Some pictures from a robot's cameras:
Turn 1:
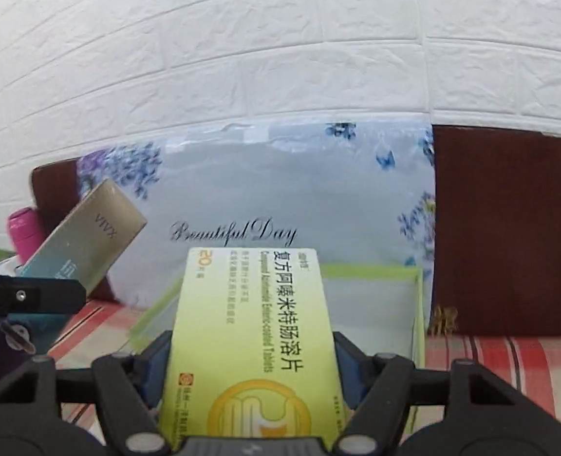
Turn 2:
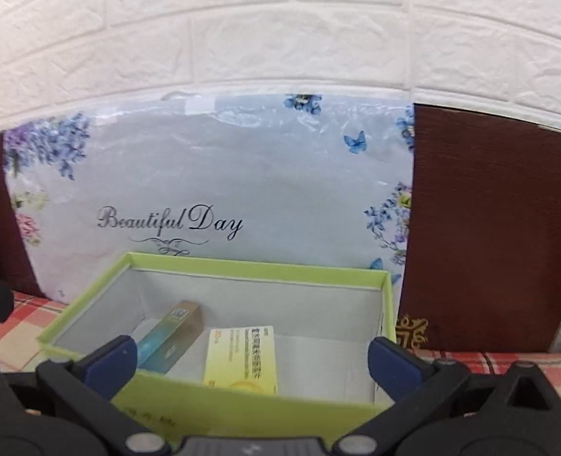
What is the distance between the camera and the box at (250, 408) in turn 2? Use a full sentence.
Along the camera's viewing axis, the box at (250, 408) in turn 2 is 205 mm out.
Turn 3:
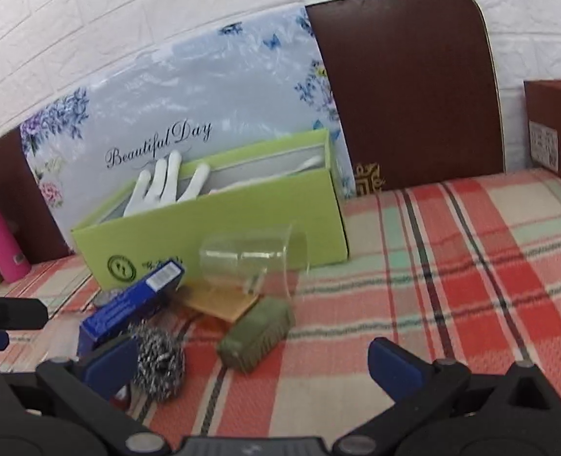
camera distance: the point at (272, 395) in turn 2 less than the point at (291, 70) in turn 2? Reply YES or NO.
YES.
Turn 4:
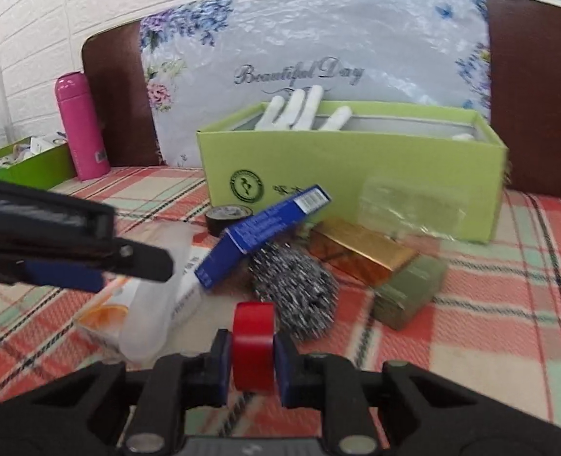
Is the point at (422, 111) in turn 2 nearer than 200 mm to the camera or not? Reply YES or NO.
NO.
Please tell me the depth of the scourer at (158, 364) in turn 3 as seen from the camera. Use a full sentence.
The scourer at (158, 364) in turn 3 has a depth from the camera of 221 mm.
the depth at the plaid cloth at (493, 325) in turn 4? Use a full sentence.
As far as I can tell, the plaid cloth at (493, 325) in turn 4 is 206 mm from the camera.
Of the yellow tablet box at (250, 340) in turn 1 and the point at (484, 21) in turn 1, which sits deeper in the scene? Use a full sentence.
Ranking the yellow tablet box at (250, 340) in turn 1 and the point at (484, 21) in turn 1 by depth, the farther comes out as the point at (484, 21) in turn 1.
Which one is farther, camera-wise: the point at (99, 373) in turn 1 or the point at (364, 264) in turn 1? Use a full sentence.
Of the point at (99, 373) in turn 1 and the point at (364, 264) in turn 1, the camera is farther from the point at (364, 264) in turn 1.
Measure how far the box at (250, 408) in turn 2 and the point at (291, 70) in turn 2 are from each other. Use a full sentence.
The distance from the box at (250, 408) in turn 2 to the point at (291, 70) in turn 2 is 274 mm.
